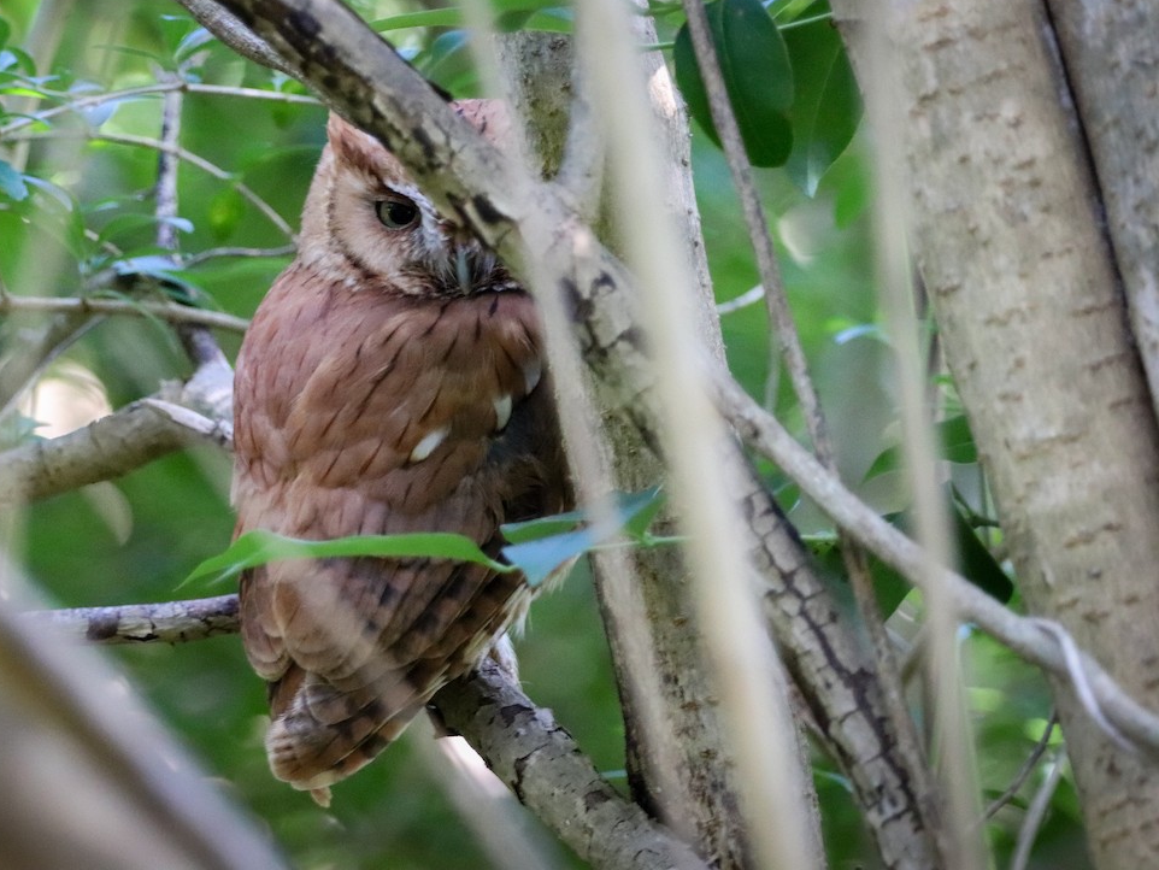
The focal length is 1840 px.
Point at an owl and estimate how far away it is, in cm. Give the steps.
Position in the image: (383, 454)
Endpoints: (325, 801), (464, 101)
Apparent size = √((464 − 325)² + (801 − 101)²) = 714 px
Physical size ≈ 20.0 cm
Distance = focal length × physical size / apparent size = 1840 × 20.0 / 714 = 51.5 cm
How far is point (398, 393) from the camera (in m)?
0.516
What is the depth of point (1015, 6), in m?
0.327
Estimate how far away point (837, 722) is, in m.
0.322
